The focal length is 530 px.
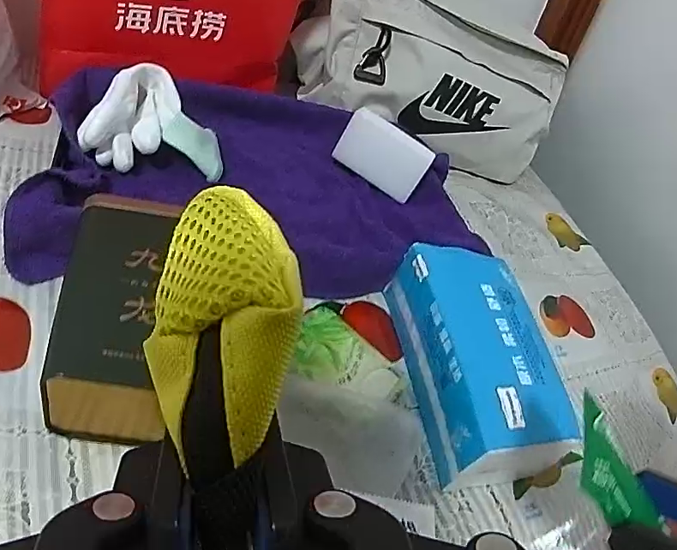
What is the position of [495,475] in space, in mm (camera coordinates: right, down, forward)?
(102, 121, 300)

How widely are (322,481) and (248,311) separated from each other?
0.115 feet

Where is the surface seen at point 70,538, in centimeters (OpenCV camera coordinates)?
(-3.6, 3.8, 6.1)

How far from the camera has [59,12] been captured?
0.35 metres

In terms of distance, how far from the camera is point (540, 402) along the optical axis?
29.7 cm

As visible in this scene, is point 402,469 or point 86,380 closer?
point 86,380

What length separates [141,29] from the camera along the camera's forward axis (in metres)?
0.40

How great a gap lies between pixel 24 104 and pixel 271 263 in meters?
0.43

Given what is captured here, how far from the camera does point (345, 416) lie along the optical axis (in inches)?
11.65

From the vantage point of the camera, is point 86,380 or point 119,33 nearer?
point 86,380

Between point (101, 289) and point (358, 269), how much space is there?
0.19 meters

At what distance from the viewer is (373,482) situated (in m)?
0.28

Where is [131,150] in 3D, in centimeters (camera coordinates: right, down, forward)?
(-14.9, -9.2, 35.7)

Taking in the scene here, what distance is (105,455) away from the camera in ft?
0.77

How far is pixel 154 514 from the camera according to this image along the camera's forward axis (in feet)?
0.24

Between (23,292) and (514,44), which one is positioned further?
(514,44)

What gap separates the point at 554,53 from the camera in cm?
58.2

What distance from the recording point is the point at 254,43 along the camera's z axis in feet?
1.45

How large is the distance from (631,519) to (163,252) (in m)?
0.25

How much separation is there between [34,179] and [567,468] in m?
0.41

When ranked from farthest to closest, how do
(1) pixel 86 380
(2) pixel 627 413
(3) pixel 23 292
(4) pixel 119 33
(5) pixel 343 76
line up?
(5) pixel 343 76, (2) pixel 627 413, (4) pixel 119 33, (3) pixel 23 292, (1) pixel 86 380

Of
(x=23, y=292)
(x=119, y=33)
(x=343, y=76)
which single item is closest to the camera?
(x=23, y=292)

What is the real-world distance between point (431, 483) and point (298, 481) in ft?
0.79
